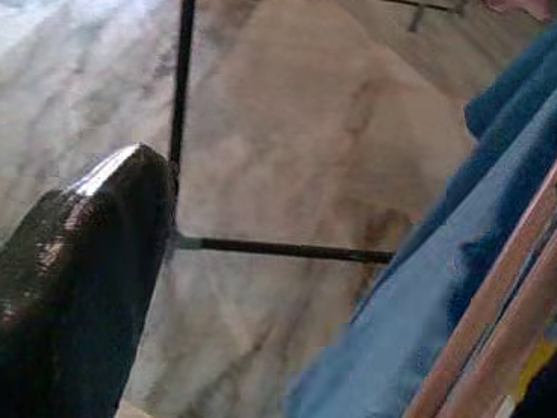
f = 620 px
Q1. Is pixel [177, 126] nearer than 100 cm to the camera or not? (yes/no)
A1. Yes.

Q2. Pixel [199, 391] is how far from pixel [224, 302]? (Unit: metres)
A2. ~0.128 m.

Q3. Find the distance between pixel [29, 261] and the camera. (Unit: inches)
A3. ~2.6 in.

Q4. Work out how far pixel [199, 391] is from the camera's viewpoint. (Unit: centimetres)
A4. ~83.6 cm.

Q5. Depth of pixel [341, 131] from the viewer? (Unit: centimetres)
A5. ~111.9 cm.

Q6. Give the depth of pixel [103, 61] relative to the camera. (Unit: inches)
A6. ~43.1 in.

